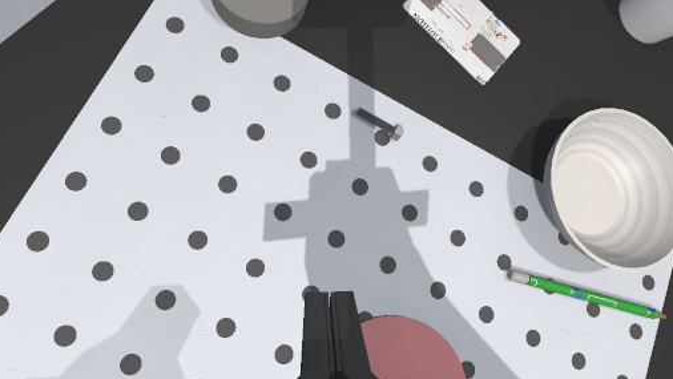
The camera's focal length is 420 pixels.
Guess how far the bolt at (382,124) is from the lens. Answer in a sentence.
In camera coordinates, the bolt at (382,124) has a depth of 29.2 centimetres.

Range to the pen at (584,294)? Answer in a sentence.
The picture puts the pen at (584,294) at a depth of 30.9 centimetres.

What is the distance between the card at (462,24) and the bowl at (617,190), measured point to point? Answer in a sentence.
The direct distance between the card at (462,24) and the bowl at (617,190) works out to 17.5 centimetres.

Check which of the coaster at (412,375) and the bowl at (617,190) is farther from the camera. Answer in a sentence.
Seen from the camera, of the coaster at (412,375) and the bowl at (617,190) the further one is the bowl.

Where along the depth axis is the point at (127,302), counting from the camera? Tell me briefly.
The point at (127,302) is at a depth of 23.9 centimetres.

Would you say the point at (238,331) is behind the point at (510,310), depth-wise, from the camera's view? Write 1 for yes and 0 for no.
0

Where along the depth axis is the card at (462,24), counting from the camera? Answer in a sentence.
The camera is separated from the card at (462,24) by 33.1 centimetres.

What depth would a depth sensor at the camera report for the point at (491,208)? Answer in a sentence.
By my estimate, the point at (491,208) is 31.1 centimetres from the camera.

